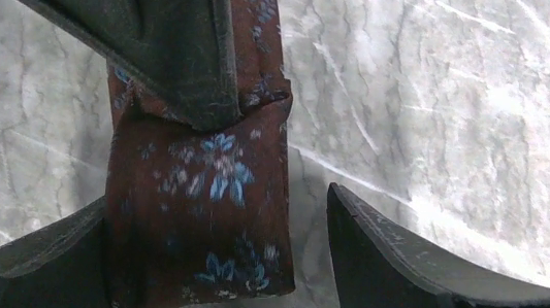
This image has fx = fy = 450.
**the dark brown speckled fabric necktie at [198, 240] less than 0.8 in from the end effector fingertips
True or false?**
false

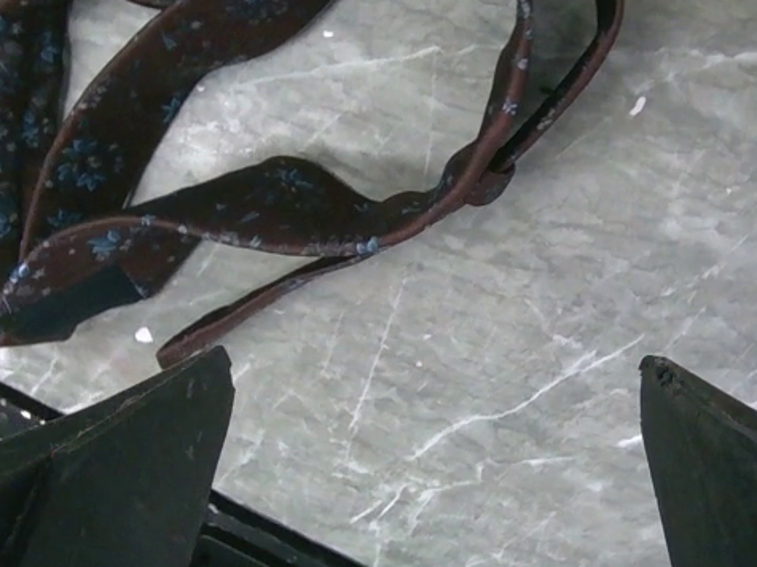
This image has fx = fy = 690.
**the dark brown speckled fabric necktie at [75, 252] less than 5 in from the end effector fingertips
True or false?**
false

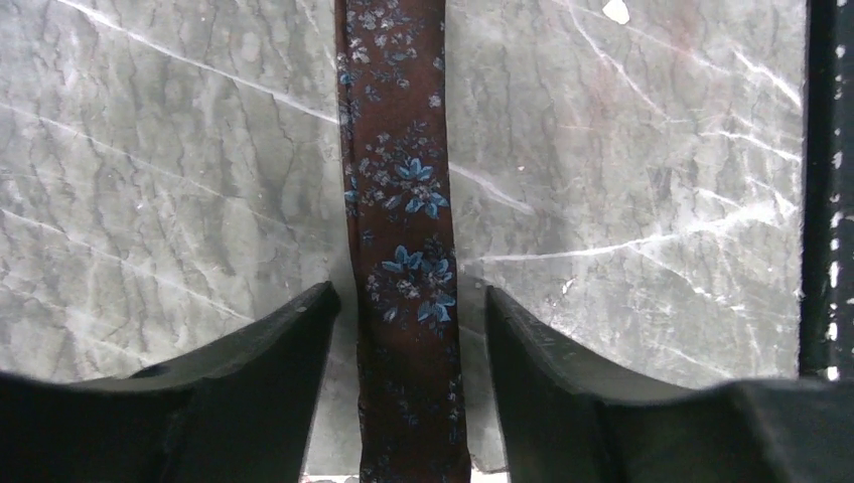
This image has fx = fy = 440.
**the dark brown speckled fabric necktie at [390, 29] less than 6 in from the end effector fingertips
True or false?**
true

